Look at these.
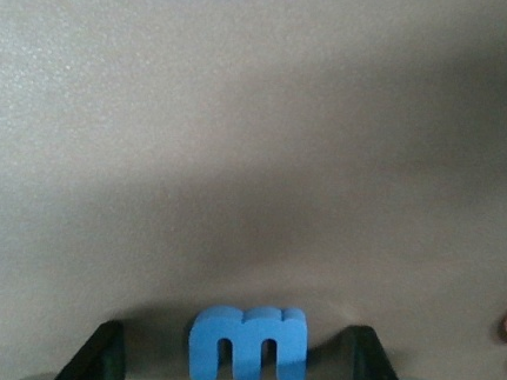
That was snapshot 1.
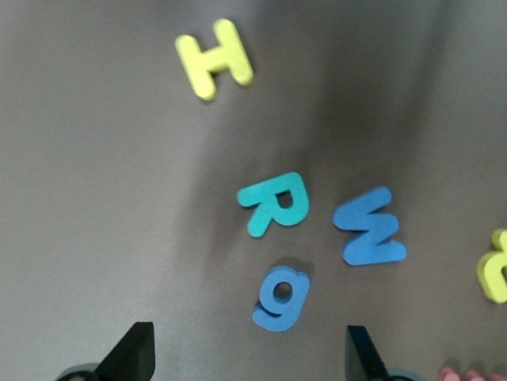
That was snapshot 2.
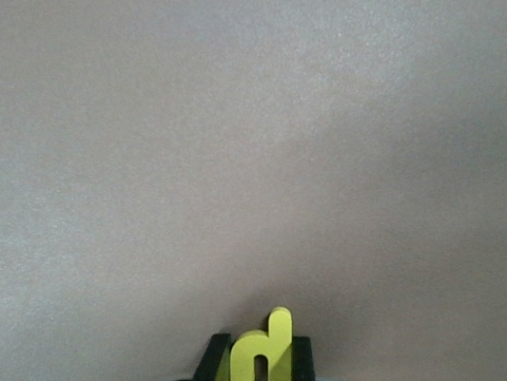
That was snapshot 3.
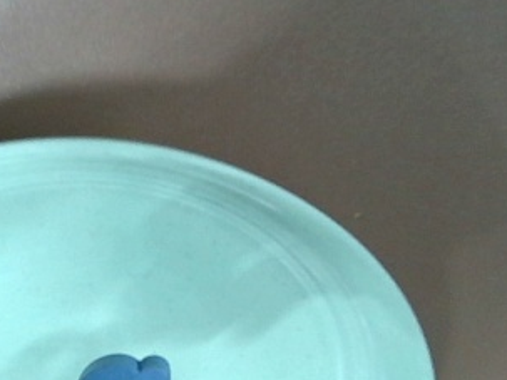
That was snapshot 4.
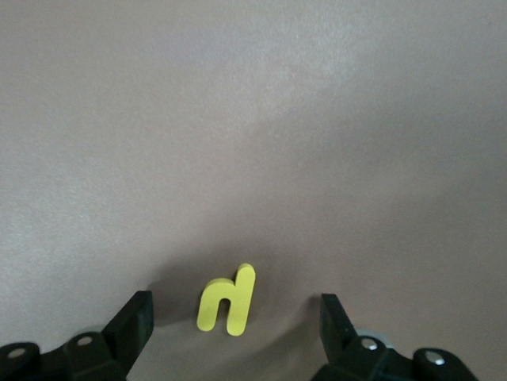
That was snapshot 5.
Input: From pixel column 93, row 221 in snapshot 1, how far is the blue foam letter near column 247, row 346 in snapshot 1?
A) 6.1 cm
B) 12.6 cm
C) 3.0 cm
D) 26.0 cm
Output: A) 6.1 cm
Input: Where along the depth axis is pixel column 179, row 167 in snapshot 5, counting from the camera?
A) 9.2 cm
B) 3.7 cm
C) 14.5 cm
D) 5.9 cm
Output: C) 14.5 cm
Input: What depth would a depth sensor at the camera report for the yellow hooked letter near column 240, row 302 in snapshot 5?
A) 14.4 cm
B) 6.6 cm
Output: A) 14.4 cm
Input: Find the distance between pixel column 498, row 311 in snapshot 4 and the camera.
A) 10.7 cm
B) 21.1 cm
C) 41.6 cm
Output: B) 21.1 cm
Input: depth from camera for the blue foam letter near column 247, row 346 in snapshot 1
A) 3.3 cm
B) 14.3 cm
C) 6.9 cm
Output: B) 14.3 cm
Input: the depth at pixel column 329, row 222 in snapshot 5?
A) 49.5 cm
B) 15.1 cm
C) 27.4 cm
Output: B) 15.1 cm
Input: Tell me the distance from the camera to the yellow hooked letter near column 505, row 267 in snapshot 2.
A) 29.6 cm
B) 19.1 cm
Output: B) 19.1 cm
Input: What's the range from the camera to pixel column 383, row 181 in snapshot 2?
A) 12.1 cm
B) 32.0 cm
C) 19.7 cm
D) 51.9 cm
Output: C) 19.7 cm
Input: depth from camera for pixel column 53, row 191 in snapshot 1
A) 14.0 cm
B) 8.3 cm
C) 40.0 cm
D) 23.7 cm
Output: A) 14.0 cm
